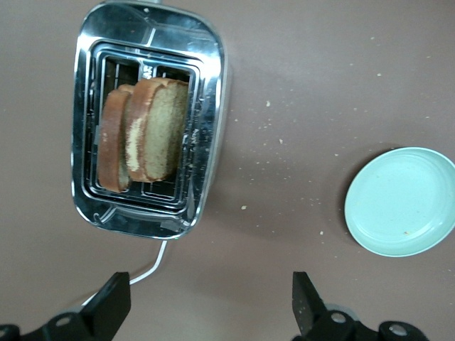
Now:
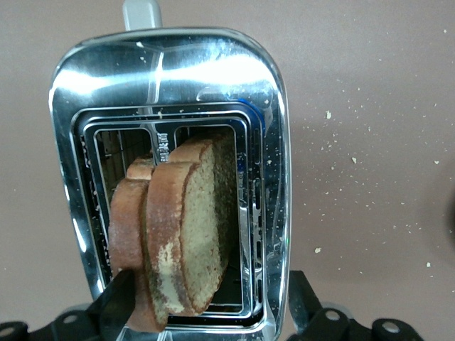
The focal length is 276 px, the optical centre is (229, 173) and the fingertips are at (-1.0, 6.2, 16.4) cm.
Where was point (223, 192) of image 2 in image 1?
[177, 121]
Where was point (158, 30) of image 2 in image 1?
[158, 5]
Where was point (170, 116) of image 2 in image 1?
[155, 57]
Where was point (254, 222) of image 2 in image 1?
[192, 139]
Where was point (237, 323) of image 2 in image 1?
[168, 208]
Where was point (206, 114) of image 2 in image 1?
[176, 61]
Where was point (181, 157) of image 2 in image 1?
[156, 80]
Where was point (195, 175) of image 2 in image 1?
[162, 91]
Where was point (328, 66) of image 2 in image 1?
[273, 69]
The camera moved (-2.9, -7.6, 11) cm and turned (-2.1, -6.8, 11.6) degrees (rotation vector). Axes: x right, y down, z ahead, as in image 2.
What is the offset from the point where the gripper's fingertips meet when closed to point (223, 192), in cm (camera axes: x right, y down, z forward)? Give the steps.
Match in image 1: (177, 121)
Lens distortion: small
Without the rotation = (177, 121) rotated by (2.1, 6.8, -11.6) degrees = (200, 120)
Parallax in y = 120 - 192 = -72 px
Pixels from centre = 120 - 173 = -53 px
Depth = (focal length * move down - pixels from centre * move ahead) / parallax = (276 * (-7.6) - (-53) * 11) / (-72) = (-2097.6 - (-583)) / (-72) = -1514.6 / (-72) = 21.0 cm
Right of the camera = (x - centre x) * depth / focal length = (223 - 229) * 21.0 / 276 = -0.5 cm
Down from the camera = (y - centre y) * depth / focal length = (192 - 173) * 21.0 / 276 = 1.4 cm
Offset = (right, down, depth) - fingertips = (-0.5, 1.4, 21.0) - (-1.0, 6.2, 16.4) = (0.5, -4.8, 4.6) cm
Between the fingers? no
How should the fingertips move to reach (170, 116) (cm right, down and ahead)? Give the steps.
Match in image 1: (155, 57)
Lens distortion: small
Without the rotation = (155, 57) rotated by (2.1, 6.8, -11.6) degrees = (166, 62)
Parallax in y = 62 - 116 = -54 px
Pixels from centre = 62 - 173 = -111 px
Depth = (focal length * move down - pixels from centre * move ahead) / parallax = (276 * (-7.6) - (-111) * 11) / (-54) = (-2097.6 - (-1221)) / (-54) = -876.6 / (-54) = 16.2 cm
Right of the camera = (x - centre x) * depth / focal length = (170 - 229) * 16.2 / 276 = -3.5 cm
Down from the camera = (y - centre y) * depth / focal length = (116 - 173) * 16.2 / 276 = -3.3 cm
Offset = (right, down, depth) - fingertips = (-3.5, -3.3, 16.2) - (-1.0, 6.2, 16.4) = (-2.5, -9.5, -0.2) cm
Between the fingers? no
